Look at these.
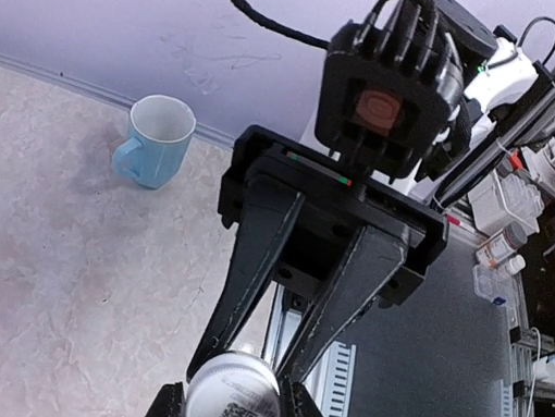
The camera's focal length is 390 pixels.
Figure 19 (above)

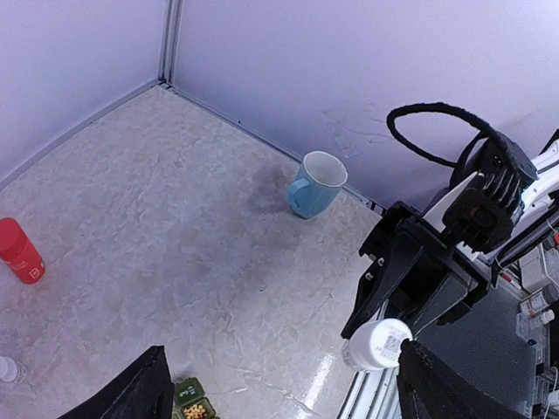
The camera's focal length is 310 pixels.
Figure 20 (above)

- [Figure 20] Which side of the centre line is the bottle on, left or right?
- left
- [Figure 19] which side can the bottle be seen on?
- right
